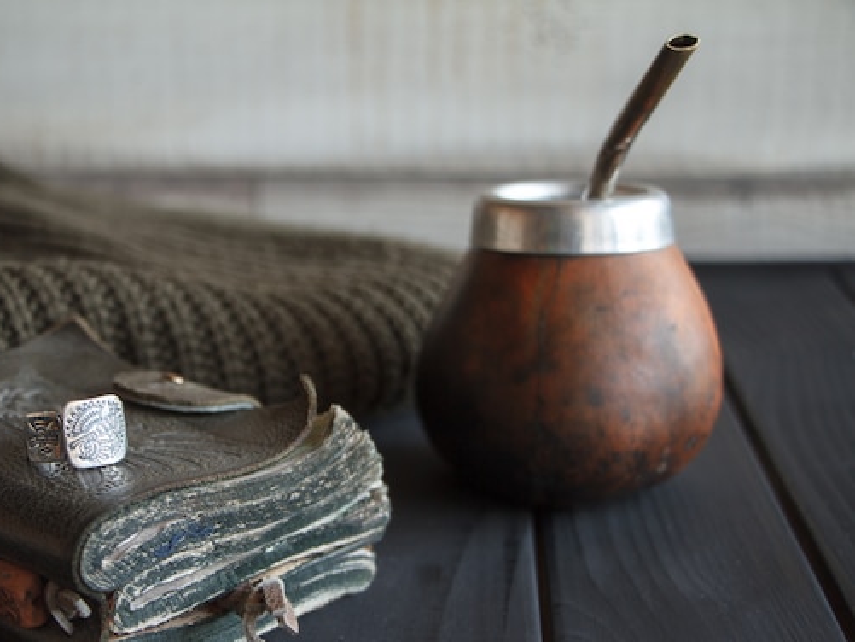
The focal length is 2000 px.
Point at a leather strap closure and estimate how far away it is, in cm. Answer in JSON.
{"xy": [176, 393], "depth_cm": 61.4}
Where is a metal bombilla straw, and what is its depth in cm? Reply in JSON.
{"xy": [637, 113], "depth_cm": 61.9}
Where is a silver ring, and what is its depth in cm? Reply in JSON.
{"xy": [94, 431], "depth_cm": 56.0}
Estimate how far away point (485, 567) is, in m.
0.621
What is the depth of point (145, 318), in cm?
70.3
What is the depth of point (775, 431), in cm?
73.0
